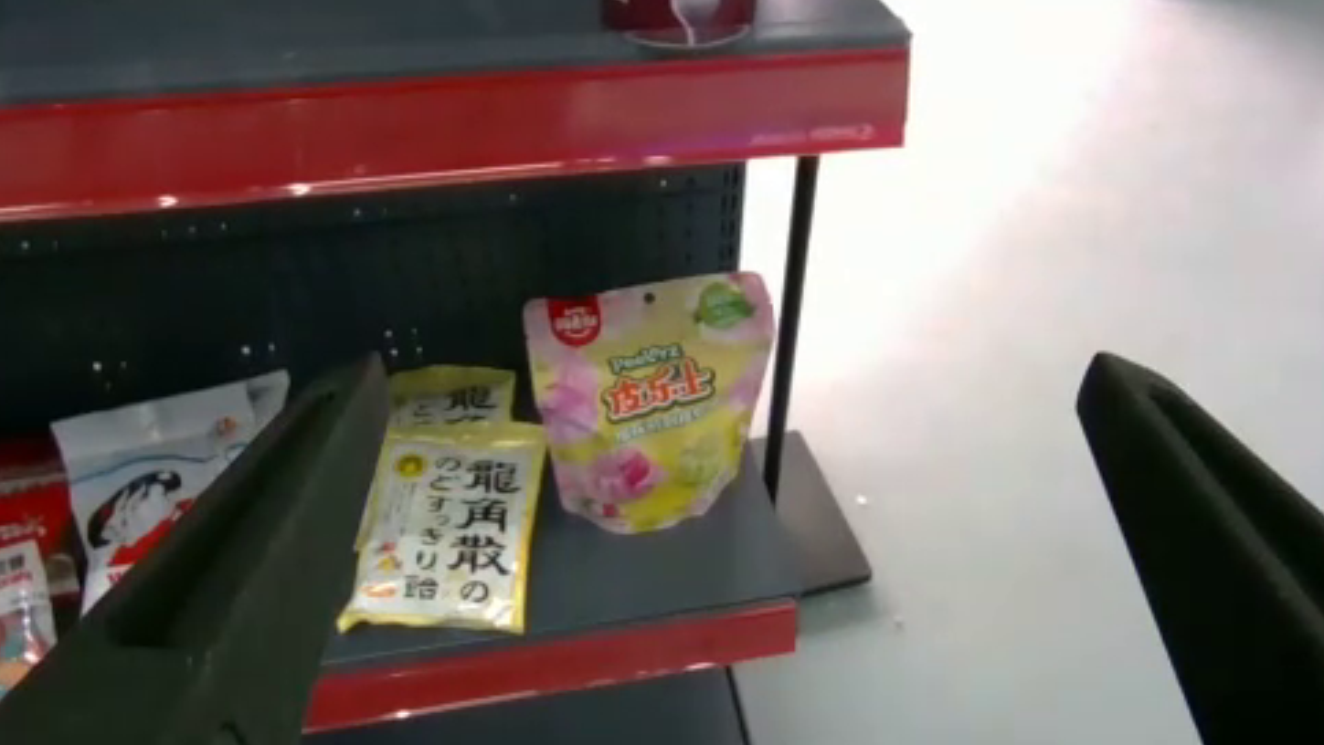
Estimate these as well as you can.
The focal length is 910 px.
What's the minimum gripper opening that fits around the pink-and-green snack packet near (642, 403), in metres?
0.165 metres
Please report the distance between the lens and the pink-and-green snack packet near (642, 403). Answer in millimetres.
647 millimetres
